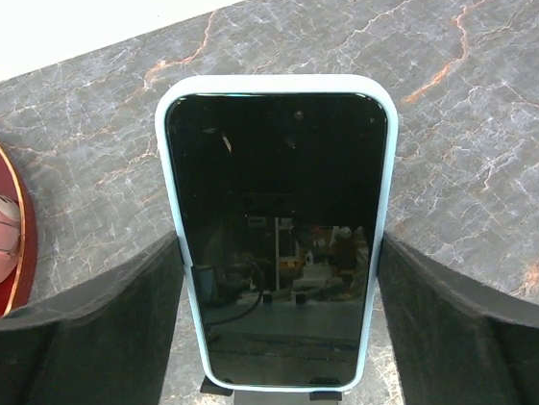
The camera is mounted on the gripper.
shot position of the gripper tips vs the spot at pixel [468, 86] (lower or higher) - lower
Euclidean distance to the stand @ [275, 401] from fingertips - 164 mm
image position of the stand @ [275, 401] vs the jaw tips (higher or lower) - lower
